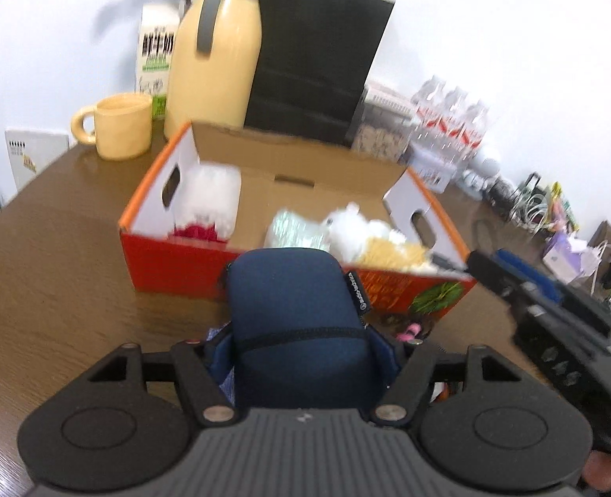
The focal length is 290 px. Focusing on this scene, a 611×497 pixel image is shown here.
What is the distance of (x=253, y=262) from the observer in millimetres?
152

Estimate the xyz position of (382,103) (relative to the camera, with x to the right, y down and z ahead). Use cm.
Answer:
(13.2, -24.9, 45.2)

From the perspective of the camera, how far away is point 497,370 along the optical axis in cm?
7.4

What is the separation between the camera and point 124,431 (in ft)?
0.146

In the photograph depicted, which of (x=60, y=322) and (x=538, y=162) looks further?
(x=538, y=162)

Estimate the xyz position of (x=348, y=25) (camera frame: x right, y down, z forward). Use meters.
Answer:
(0.075, -0.388, 0.400)

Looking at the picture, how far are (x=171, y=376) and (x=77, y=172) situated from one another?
0.393 metres

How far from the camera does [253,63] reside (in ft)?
1.269

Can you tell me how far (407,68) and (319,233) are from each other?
20.16 inches

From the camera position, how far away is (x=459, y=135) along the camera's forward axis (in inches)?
22.23

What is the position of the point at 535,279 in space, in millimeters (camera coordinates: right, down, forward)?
(149, 19, 147)

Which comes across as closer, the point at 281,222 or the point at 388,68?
the point at 281,222

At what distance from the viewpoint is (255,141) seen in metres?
0.371

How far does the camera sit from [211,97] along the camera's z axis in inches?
14.83

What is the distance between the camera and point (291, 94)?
49.6cm

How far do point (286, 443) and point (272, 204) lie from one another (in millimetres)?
339

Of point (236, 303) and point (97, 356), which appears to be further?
point (97, 356)

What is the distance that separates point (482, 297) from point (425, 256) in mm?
158

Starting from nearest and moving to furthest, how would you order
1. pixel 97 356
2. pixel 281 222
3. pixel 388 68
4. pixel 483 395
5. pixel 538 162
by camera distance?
1. pixel 483 395
2. pixel 97 356
3. pixel 281 222
4. pixel 388 68
5. pixel 538 162

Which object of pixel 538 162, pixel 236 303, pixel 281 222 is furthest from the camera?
pixel 538 162

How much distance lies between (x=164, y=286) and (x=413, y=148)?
0.524m

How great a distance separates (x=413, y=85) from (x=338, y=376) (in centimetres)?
65.0

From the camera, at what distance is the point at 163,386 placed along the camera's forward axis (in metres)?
0.176
